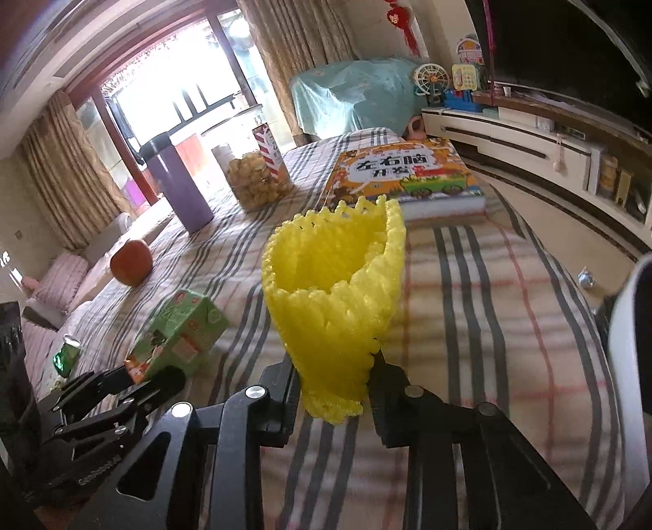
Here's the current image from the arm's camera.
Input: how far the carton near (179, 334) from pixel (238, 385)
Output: 52mm
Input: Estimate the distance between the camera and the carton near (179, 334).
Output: 143mm
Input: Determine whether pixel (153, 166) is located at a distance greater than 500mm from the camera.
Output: no
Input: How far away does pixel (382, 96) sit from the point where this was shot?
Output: 1295mm
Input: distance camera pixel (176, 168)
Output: 337mm
